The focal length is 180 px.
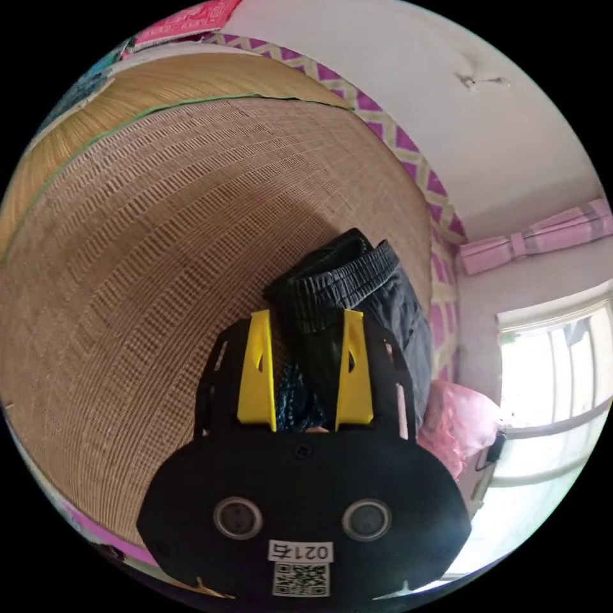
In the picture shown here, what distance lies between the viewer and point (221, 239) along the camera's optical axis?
264mm

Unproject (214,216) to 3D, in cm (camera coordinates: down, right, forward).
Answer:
(-16.6, -16.1, 26.0)

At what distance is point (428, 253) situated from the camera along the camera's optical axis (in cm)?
92.5

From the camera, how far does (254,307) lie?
0.281 m

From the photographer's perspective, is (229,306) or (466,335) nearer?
(229,306)

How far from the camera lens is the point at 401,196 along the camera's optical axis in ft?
2.852

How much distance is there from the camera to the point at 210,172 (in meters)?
0.260

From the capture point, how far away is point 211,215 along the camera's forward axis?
0.257 m

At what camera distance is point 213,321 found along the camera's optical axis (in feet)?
0.793

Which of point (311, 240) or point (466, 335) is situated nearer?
point (311, 240)

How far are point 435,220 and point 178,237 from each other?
2052 millimetres

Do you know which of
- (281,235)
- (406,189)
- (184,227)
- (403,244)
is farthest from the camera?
(406,189)

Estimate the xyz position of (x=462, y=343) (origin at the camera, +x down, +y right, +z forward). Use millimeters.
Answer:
(249, 1263, 1152)

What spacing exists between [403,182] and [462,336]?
4.261 ft

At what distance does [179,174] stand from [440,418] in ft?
3.344

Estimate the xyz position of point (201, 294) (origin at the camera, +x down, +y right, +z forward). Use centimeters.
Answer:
(-2.8, -15.5, 23.6)

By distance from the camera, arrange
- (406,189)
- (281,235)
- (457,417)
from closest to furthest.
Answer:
(281,235) < (457,417) < (406,189)

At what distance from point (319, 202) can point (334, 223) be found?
0.068 m

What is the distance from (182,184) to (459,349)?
1771mm

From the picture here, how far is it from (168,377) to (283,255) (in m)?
0.277

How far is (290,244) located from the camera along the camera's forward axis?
1.129ft

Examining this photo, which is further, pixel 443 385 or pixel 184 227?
pixel 443 385

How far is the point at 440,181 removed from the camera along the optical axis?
46.34 inches
